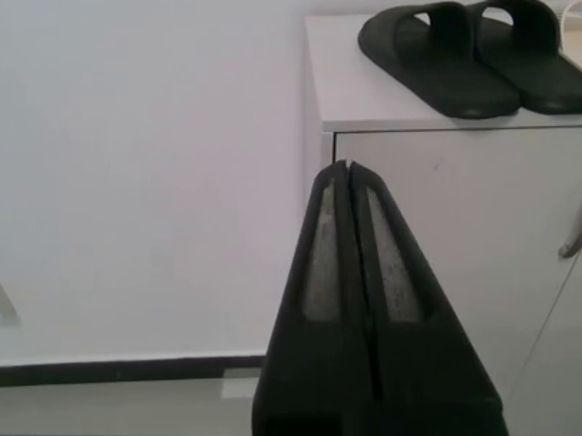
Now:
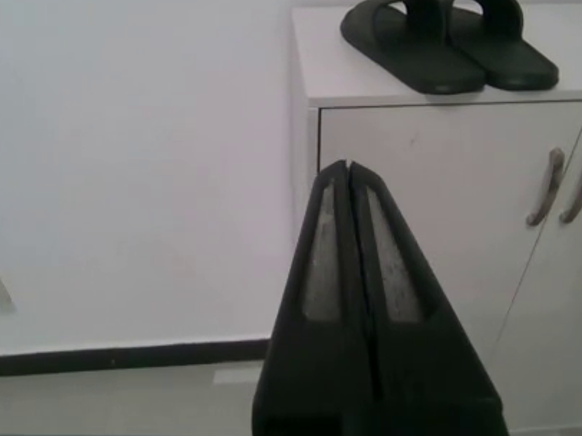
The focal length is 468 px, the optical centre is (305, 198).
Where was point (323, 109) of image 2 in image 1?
[338, 134]
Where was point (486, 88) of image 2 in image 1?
[520, 111]
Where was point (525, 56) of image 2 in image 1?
[564, 75]
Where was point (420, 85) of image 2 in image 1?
[446, 107]
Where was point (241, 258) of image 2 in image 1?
[250, 273]
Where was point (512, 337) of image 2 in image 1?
[537, 370]
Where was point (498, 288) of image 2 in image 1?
[524, 321]
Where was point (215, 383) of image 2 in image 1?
[223, 397]
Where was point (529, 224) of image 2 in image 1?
[562, 256]
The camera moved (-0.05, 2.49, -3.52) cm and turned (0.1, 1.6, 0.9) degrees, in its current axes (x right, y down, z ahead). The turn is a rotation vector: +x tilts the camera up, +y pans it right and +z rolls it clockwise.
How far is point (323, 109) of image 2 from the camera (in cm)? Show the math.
Same point in image 1: (338, 134)
Lens distortion: small
Corrected for the turn = (338, 134) rotated by (-0.1, -1.6, -0.9) degrees = (324, 135)
Parallax in y = 135 - 109 = 26 px
Pixels from centre = 135 - 198 = -63 px
Depth = (focal length * move down - pixels from centre * move ahead) / parallax = (468 * 2.49 - (-63) * (-3.52)) / 26 = (1165.32 - 221.76) / 26 = 943.56 / 26 = 36.3 cm
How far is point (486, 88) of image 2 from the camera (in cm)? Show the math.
Same point in image 1: (520, 111)
Lens distortion: small
Corrected for the turn = (520, 111) rotated by (-0.1, -1.6, -0.9) degrees = (503, 110)
Parallax in y = 110 - 88 = 22 px
Pixels from centre = 110 - 198 = -88 px
Depth = (focal length * move down - pixels from centre * move ahead) / parallax = (468 * 2.49 - (-88) * (-3.52)) / 22 = (1165.32 - 309.76) / 22 = 855.56 / 22 = 38.9 cm
